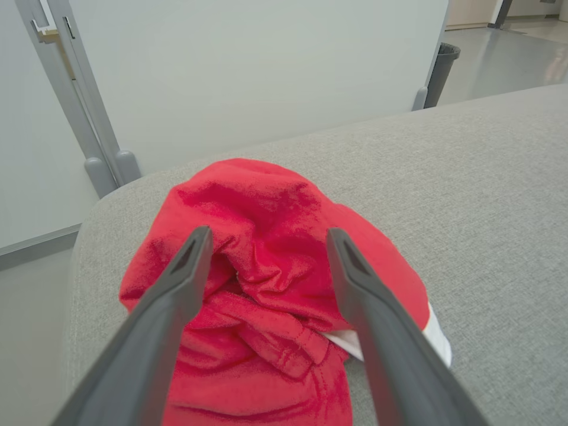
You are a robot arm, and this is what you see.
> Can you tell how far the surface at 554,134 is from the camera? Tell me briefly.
Maybe 0.427 m.
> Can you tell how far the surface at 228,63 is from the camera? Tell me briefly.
Maybe 0.661 m.
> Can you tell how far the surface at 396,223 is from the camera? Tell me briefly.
Maybe 0.277 m.
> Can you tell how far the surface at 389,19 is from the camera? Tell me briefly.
Maybe 0.820 m.
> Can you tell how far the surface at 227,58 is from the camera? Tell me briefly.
Maybe 0.653 m.
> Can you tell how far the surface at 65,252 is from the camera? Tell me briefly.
Maybe 0.710 m.
